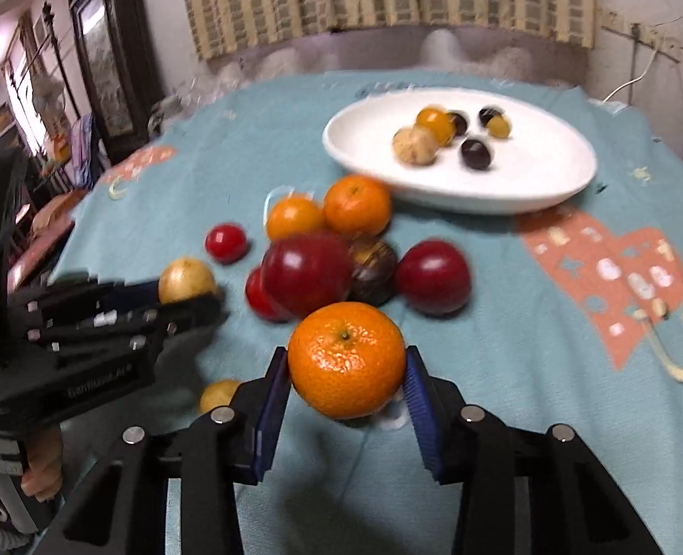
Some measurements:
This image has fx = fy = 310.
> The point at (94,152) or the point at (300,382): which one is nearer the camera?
the point at (300,382)
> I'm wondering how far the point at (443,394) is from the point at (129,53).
171.1 cm
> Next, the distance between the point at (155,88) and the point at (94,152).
60.7 cm
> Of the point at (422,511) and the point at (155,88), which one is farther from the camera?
the point at (155,88)
